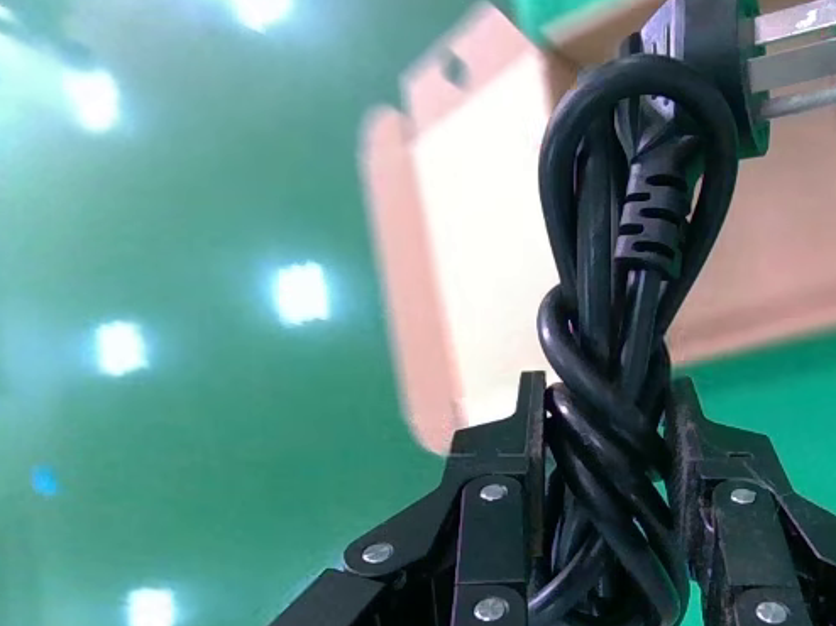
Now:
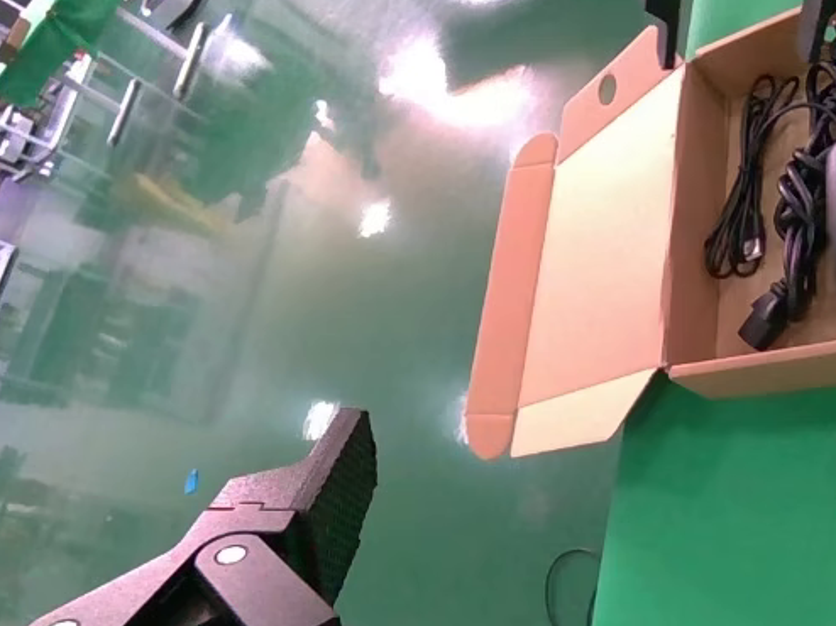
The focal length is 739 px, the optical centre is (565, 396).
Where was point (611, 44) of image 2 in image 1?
out of view
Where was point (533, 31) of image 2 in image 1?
out of view
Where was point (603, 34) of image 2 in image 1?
out of view
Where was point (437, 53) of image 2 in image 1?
out of view
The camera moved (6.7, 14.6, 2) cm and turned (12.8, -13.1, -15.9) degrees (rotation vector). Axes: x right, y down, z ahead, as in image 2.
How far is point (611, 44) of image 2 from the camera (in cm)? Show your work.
In image 1: out of view, so can't triangulate
Depth ≈ 175.9 cm
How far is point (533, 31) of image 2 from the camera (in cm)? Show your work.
In image 1: out of view, so can't triangulate
Depth ≈ 197.5 cm
